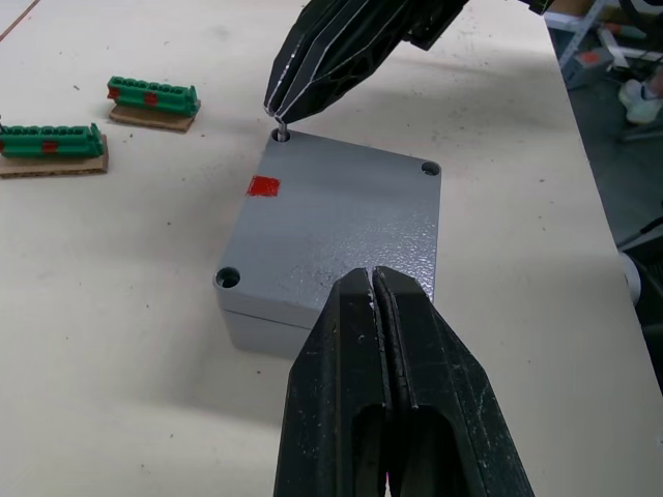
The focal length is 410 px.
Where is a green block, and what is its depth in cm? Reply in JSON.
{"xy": [130, 92], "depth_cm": 22.6}
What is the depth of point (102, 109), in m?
0.237
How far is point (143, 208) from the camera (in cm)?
20.5
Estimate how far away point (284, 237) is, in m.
0.139
